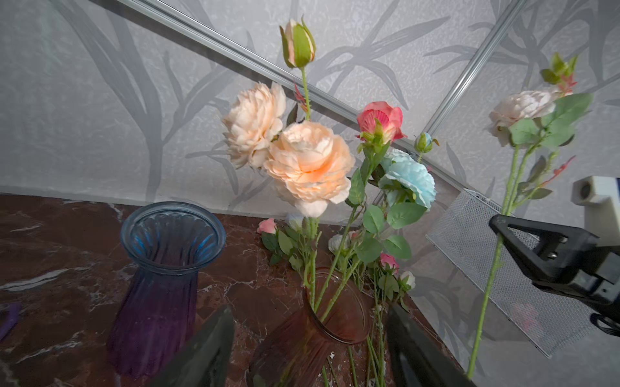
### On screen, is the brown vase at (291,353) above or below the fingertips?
Below

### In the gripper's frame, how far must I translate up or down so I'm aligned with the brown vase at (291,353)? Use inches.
Down: 9.0 in

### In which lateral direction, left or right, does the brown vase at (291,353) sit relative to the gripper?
Left

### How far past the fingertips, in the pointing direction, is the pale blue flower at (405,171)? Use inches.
8.2 in

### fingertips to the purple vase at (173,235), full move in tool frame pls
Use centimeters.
Left: 17.4 cm; down: 8.4 cm; forward: 16.3 cm

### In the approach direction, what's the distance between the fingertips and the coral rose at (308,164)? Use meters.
0.091 m

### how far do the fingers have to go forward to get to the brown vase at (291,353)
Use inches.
4.2 in

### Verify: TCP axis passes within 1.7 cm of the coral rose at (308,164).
No

